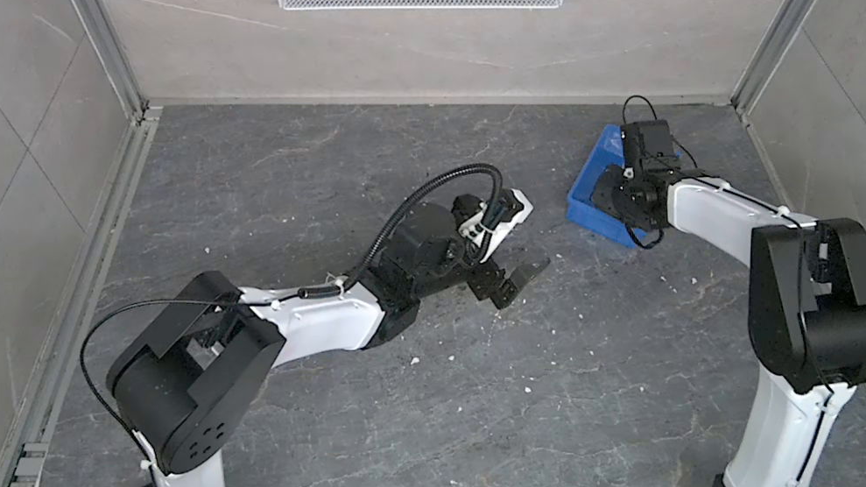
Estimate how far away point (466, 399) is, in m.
0.87
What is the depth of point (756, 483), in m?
0.63
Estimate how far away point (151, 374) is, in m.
0.49
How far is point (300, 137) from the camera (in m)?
1.19
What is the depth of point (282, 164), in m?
1.14
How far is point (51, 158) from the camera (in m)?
0.97
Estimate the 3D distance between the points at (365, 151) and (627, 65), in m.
0.52
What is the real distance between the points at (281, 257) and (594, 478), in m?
0.55
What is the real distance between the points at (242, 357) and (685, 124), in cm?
99.9
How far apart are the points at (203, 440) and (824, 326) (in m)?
0.51
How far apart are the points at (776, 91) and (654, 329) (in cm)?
57.2
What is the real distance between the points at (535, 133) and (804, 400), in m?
0.69
